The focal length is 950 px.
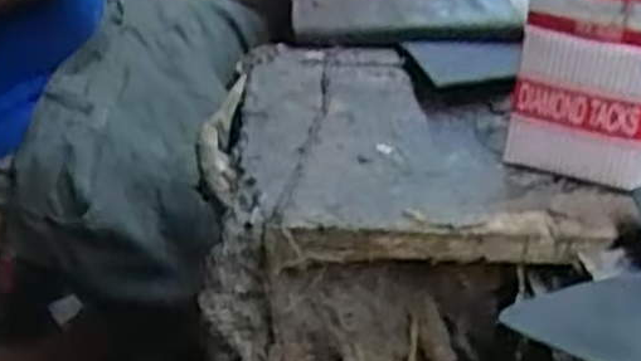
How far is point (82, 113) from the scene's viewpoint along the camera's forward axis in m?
0.970

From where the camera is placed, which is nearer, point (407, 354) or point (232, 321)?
point (232, 321)

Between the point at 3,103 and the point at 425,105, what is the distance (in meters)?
0.546

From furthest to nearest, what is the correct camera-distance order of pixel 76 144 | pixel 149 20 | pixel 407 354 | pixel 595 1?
pixel 149 20 → pixel 76 144 → pixel 407 354 → pixel 595 1

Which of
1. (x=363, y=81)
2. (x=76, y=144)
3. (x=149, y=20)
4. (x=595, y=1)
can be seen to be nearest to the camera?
(x=595, y=1)

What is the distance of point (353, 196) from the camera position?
0.501 meters

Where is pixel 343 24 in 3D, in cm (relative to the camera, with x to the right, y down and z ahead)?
(1.6, -11.3, 68.5)

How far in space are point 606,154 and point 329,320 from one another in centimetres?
17.0

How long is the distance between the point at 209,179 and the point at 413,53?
0.683 feet

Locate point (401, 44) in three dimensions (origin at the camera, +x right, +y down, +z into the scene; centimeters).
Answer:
(5.6, -9.6, 67.2)

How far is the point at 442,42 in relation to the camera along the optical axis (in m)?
0.676

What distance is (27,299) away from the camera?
4.966ft

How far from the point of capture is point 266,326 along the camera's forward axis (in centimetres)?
48.8

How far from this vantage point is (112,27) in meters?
1.071

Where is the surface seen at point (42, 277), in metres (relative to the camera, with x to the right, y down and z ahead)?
(-0.451, 0.157, 1.511)

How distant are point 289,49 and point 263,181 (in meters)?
0.184

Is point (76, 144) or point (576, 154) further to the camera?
point (76, 144)

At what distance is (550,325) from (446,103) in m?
0.212

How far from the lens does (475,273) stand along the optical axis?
520 mm

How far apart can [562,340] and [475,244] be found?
8.7 cm

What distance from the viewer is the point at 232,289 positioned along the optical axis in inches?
18.85

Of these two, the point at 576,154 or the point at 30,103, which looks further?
the point at 30,103

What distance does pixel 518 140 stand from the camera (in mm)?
530
